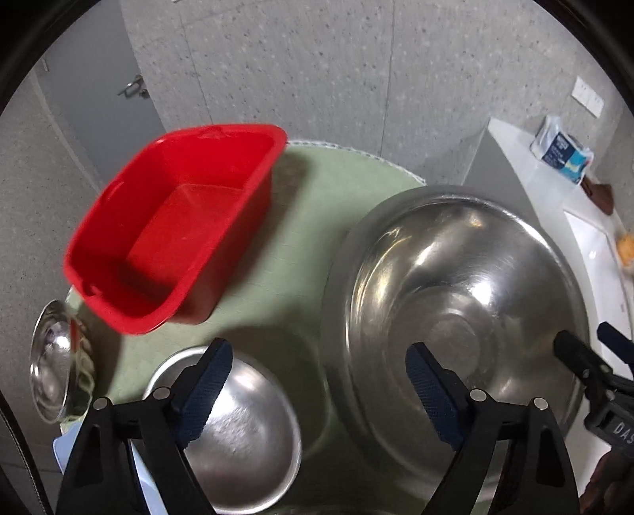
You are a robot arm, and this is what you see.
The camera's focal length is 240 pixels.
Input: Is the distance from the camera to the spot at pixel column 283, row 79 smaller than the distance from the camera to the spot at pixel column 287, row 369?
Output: No.
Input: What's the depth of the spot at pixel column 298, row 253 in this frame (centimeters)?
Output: 33.0
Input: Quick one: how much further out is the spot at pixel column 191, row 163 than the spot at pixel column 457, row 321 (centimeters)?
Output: 11.6
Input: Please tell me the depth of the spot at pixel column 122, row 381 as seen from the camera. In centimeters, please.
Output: 25.0
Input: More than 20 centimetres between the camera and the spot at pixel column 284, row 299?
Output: Yes.
